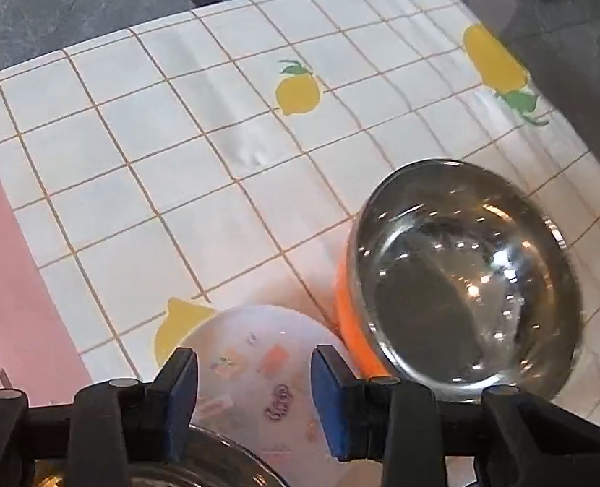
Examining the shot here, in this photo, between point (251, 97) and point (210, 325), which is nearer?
point (210, 325)

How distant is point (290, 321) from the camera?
0.859ft

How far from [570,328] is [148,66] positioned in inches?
11.40

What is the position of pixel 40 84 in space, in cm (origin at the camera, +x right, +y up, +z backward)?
(-16.0, 9.9, -29.5)

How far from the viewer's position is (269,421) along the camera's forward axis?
244 mm

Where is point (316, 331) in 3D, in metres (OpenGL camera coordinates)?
(0.008, -0.044, -0.266)

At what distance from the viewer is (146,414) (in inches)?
3.87

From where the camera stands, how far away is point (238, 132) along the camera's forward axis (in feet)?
1.05

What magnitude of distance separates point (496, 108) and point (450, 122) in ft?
0.19

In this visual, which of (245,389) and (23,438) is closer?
(23,438)

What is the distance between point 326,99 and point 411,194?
0.13 m

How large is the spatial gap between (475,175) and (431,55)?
184 millimetres

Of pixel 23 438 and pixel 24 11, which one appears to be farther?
pixel 24 11

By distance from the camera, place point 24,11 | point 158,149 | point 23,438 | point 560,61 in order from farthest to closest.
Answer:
point 560,61
point 24,11
point 158,149
point 23,438

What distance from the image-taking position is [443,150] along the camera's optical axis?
0.36 metres

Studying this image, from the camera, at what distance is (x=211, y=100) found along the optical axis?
1.065 ft

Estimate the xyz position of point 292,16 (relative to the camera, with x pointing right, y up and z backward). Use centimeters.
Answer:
(-0.4, 17.2, -38.4)

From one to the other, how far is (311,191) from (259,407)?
13.1 cm

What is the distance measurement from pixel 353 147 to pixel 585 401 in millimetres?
225

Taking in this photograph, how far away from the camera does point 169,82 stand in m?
0.32

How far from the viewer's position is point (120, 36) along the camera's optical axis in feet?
1.08

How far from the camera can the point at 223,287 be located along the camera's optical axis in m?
0.27

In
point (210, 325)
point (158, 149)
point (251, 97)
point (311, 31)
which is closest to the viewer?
point (210, 325)
